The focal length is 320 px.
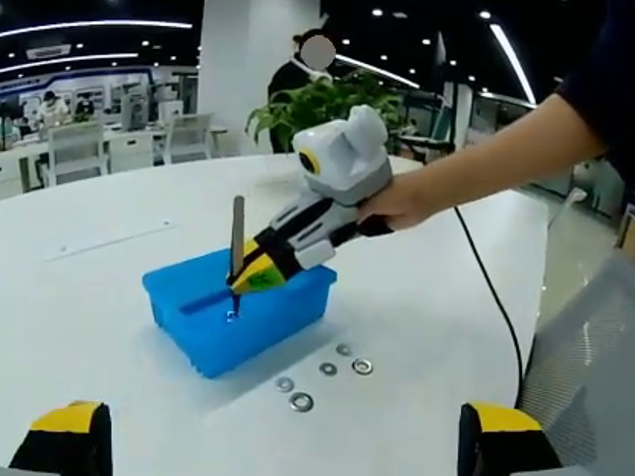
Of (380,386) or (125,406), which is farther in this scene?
(380,386)

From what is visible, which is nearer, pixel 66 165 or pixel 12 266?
pixel 12 266

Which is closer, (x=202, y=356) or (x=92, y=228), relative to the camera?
(x=202, y=356)

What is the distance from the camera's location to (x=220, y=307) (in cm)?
33.7

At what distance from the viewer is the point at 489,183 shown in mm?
278

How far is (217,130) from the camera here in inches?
112.94

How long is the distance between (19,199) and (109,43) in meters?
5.360

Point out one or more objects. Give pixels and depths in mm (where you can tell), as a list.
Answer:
- tweezers (238,223)
- container (248,325): 254 mm
- washers (302,403): 234 mm

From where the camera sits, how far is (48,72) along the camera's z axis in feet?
11.309

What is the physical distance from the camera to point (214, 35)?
3.150m

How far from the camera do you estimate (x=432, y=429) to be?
0.713 ft

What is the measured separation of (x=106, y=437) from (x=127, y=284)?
327 mm

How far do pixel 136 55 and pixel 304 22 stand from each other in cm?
330.8

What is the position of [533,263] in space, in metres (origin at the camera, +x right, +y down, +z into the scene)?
(0.482, 0.044, 0.596)

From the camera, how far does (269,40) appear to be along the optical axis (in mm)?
3024

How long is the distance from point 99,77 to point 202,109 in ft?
8.960

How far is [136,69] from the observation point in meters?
4.553

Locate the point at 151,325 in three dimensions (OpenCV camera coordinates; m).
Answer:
(-0.169, 0.089, 0.291)
